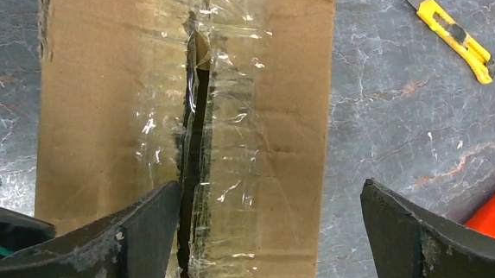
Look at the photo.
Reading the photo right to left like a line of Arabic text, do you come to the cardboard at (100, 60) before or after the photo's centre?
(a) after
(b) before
a
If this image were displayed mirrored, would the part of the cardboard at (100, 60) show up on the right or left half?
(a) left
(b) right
b
